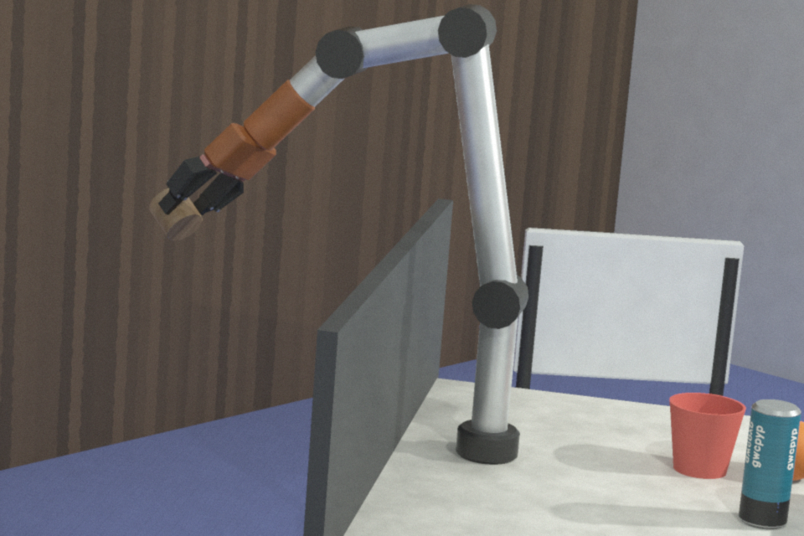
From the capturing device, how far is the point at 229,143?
85.94 inches

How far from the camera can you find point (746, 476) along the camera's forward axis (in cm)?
204.5

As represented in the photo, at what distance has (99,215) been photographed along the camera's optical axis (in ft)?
15.160

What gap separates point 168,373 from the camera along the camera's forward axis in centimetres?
490.6

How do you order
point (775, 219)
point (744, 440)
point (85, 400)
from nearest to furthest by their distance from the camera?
1. point (744, 440)
2. point (85, 400)
3. point (775, 219)

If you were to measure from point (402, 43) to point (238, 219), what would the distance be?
9.465ft

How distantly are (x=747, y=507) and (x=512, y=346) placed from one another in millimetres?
329

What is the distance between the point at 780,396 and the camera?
5738 millimetres

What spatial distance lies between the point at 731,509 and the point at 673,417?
148 millimetres

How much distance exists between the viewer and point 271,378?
5204 mm

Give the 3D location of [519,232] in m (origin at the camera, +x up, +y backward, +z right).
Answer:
(0.112, -5.926, 0.370)

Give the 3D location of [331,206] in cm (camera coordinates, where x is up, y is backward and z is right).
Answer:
(17.1, -524.5, -19.7)

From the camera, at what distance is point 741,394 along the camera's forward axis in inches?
225.34

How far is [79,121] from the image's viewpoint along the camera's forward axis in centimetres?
451.7

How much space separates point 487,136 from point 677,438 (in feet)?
1.384

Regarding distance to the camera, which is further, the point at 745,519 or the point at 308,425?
the point at 308,425

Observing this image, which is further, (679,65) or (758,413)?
(679,65)
